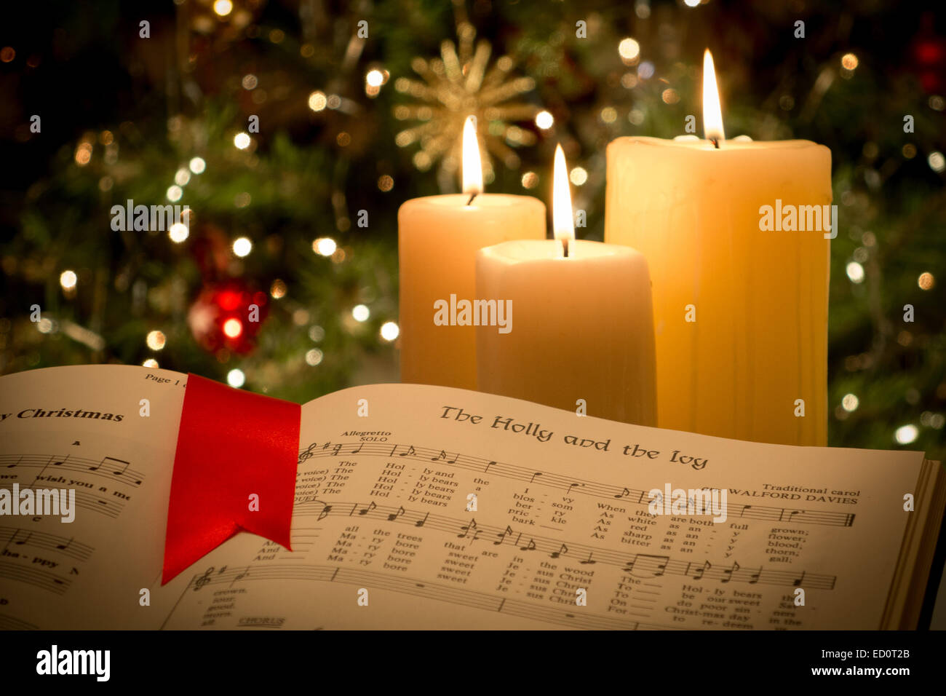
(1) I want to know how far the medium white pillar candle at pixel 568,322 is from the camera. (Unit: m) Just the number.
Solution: 0.372
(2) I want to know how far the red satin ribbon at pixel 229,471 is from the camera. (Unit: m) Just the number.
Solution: 0.383
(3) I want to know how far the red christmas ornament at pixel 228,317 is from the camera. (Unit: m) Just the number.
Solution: 0.743
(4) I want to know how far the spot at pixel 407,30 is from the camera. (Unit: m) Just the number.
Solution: 0.733
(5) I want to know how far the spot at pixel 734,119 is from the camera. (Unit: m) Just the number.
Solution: 0.717
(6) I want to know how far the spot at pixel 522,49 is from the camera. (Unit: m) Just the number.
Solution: 0.713
